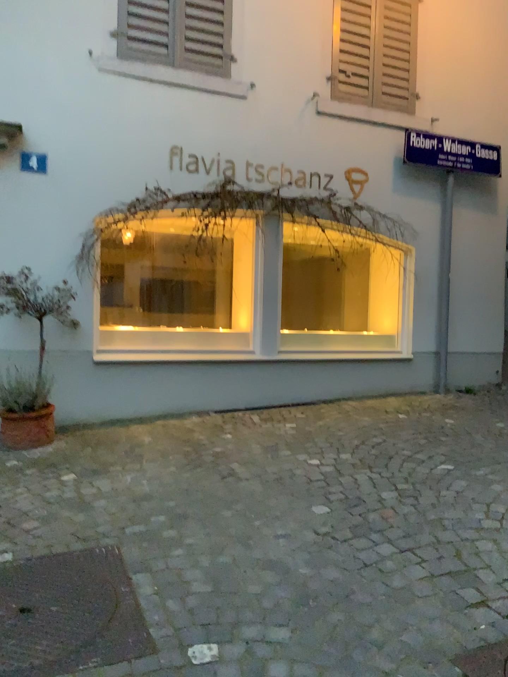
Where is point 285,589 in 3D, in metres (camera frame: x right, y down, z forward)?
(0.13, 1.02, 2.22)

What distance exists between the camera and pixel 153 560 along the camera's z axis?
2426mm

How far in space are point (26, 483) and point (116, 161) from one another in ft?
8.91

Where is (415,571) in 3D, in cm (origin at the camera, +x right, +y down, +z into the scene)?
(68, 101, 236)

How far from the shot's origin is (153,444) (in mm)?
3994

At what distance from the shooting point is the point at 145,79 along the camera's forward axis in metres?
4.76

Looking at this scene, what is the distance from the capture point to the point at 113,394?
4.77 m

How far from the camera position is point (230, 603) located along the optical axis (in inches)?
83.9

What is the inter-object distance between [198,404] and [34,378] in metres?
1.40

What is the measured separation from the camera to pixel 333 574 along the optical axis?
2340 millimetres

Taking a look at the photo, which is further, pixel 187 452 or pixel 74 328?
pixel 74 328

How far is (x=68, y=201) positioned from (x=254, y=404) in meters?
2.32

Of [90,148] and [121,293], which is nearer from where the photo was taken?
[90,148]

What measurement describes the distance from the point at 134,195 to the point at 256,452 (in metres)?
2.40

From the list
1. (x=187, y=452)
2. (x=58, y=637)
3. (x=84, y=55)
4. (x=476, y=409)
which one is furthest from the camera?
(x=476, y=409)

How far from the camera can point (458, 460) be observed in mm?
3600

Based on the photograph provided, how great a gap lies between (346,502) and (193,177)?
10.2 ft

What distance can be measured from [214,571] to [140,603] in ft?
1.14

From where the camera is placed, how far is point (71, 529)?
2.70 meters

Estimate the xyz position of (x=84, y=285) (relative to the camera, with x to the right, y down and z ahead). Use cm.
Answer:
(-140, -38, 466)

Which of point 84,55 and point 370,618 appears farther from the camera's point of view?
point 84,55

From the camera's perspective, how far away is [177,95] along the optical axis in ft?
16.0

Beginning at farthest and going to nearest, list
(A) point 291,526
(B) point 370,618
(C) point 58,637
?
(A) point 291,526
(B) point 370,618
(C) point 58,637
